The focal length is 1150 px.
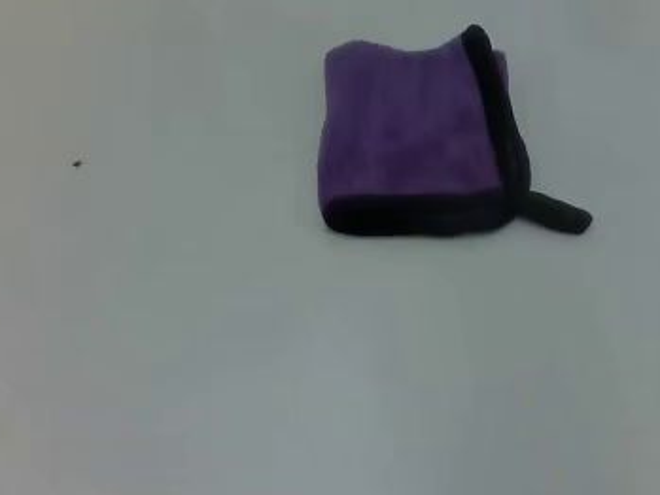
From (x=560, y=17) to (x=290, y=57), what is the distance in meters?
0.156

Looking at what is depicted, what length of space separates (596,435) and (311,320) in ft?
0.466

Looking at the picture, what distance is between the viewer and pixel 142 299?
1.810 ft

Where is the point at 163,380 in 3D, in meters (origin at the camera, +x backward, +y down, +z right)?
(-0.528, 0.061, -0.076)

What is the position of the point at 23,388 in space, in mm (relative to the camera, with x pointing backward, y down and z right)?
(-527, 64, -138)

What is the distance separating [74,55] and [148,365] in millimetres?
198

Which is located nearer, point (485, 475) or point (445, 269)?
point (485, 475)

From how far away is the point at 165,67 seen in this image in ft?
2.075

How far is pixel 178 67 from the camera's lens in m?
0.632

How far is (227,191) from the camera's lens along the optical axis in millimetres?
586

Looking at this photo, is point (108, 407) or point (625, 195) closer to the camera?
point (108, 407)

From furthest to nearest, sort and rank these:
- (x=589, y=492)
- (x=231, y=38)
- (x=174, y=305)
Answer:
(x=231, y=38)
(x=174, y=305)
(x=589, y=492)

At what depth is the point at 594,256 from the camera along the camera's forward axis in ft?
1.847

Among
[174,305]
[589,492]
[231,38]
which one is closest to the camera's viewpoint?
[589,492]

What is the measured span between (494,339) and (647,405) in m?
0.076

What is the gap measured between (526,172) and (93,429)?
24.4cm

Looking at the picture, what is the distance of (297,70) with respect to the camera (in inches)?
24.84

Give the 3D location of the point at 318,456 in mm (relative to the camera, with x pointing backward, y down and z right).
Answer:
(-507, 92, -5)

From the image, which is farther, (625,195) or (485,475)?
(625,195)

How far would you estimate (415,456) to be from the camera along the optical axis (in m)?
0.506

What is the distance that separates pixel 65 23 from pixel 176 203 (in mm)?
141

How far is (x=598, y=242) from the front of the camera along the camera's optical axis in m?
0.568

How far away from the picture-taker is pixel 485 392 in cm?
52.3
